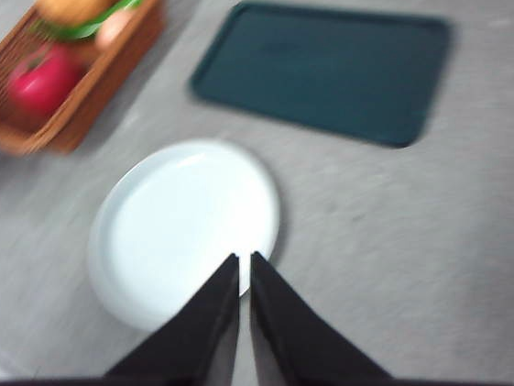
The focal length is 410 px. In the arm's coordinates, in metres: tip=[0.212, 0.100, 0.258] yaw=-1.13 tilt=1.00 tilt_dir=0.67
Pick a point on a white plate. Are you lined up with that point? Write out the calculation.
White plate: at (182, 227)
Where the gripper would land if lowered straight down: (344, 374)
Gap right in the picture ≈ -0.137 m
Gap up in the picture ≈ 0.131 m
Picture right, in the arm's axes = (cos(yaw), sin(yaw)) = (cos(-1.13), sin(-1.13)) = (0.427, -0.904)
Picture up, in the arm's axes = (-sin(yaw), cos(yaw)) = (0.904, 0.427)
Move = gap right · picture right + gap up · picture up = -0.137 · (0.427, -0.904) + 0.131 · (0.904, 0.427) = (0.060, 0.180) m
Target = tip + move = (0.212, 0.100) + (0.060, 0.180) = (0.272, 0.280) m
Distance to move = √(0.060² + 0.180²) = 0.190 m
Lined up (within 0.02 m)? 0.190 ≥ 0.02, so no
